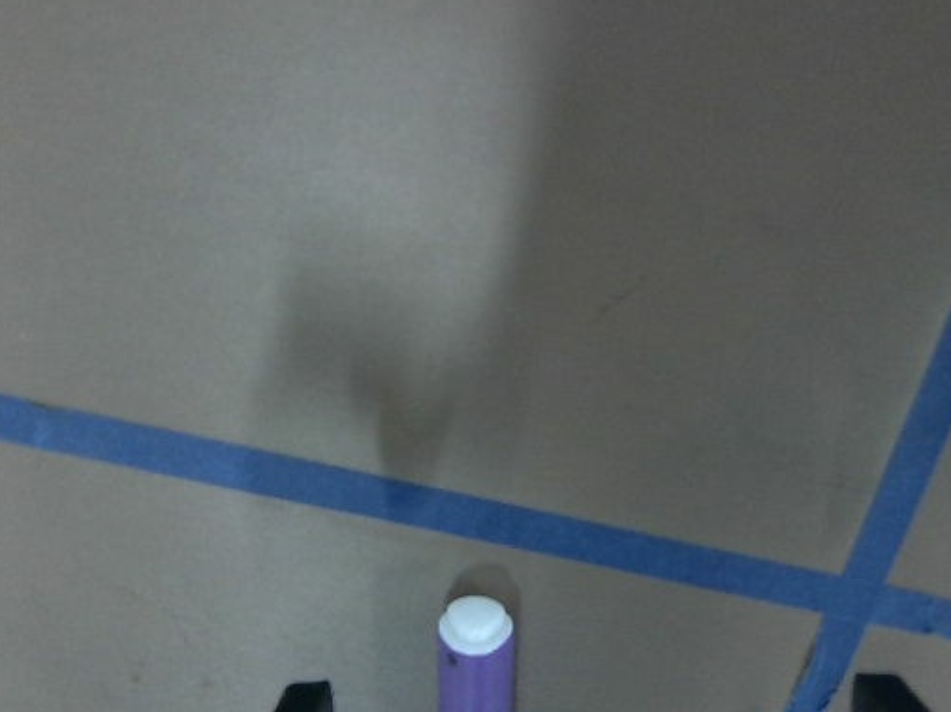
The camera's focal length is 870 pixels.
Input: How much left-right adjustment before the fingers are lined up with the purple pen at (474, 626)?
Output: About 22 millimeters to the left.
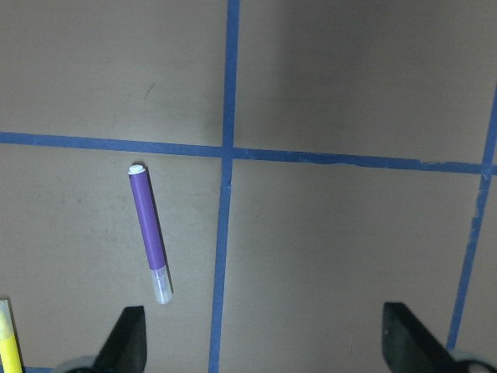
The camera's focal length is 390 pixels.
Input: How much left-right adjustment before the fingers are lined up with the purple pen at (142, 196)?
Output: About 93 millimeters to the left.
